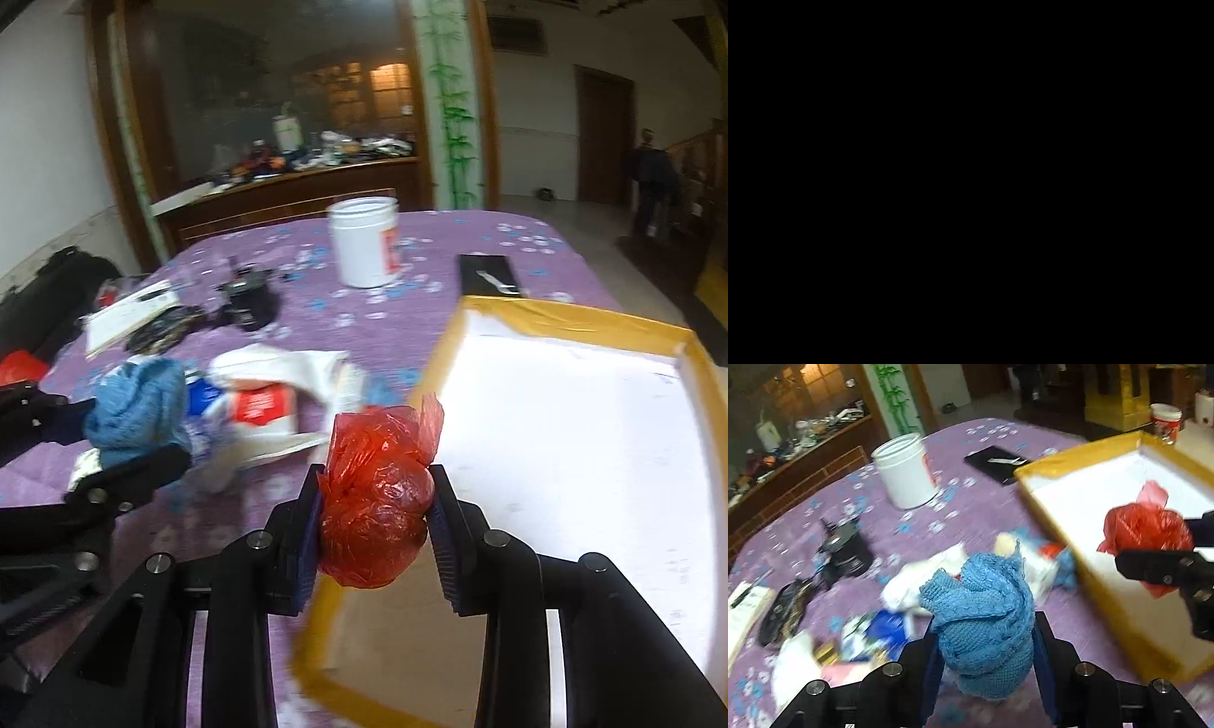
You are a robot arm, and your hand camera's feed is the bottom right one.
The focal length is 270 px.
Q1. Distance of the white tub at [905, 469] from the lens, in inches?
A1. 15 in

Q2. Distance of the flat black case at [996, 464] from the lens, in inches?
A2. 18 in

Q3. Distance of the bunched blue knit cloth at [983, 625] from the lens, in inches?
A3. 4 in

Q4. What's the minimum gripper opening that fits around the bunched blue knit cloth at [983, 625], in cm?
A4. 4 cm

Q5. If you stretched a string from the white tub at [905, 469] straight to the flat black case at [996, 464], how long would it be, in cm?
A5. 16 cm

